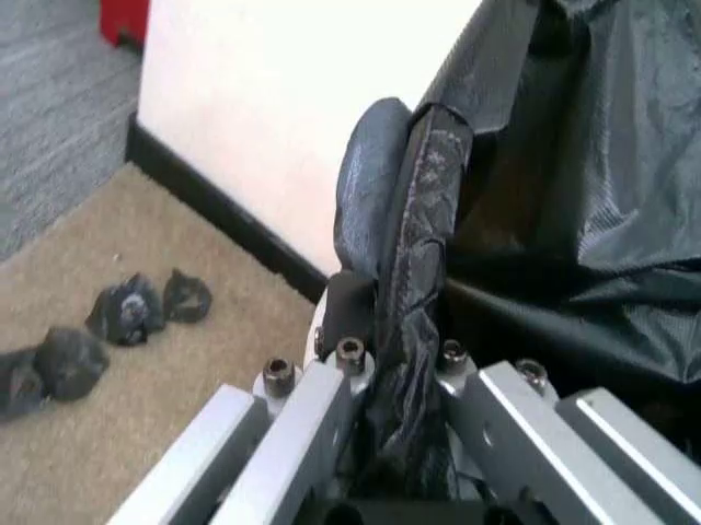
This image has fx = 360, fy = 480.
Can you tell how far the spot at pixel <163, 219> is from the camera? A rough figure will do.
52 centimetres
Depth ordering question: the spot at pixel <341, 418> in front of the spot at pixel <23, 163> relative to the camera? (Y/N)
Y
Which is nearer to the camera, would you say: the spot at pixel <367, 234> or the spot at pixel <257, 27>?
The spot at pixel <367, 234>
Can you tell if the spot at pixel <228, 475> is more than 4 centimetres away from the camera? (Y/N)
Y
